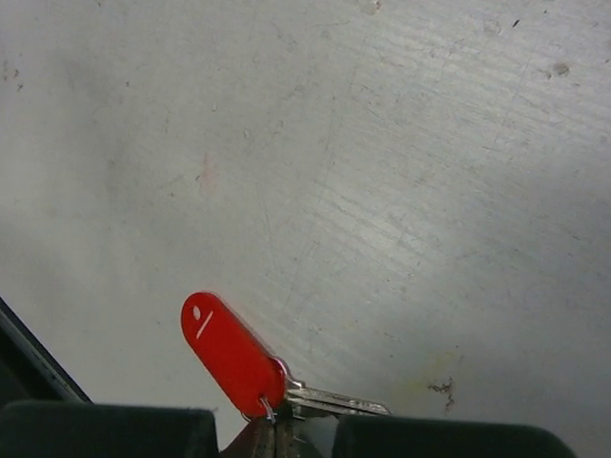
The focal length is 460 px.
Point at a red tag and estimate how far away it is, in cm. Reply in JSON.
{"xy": [245, 369], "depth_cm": 14.7}
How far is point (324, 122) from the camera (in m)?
0.13
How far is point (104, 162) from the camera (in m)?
0.19
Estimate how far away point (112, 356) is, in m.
0.20
